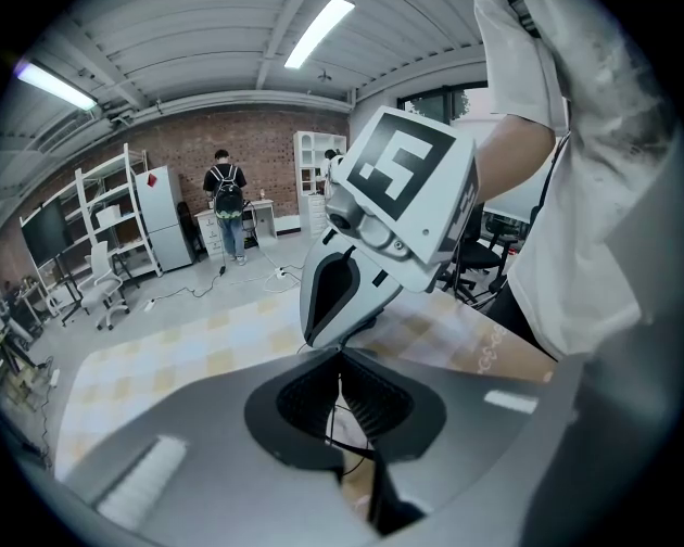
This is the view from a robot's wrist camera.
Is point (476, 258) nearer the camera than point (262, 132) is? yes
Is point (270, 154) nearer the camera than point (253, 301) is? no
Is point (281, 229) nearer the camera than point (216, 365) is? no
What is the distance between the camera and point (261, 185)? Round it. 267 centimetres
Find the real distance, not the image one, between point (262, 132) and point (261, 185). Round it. 99 centimetres
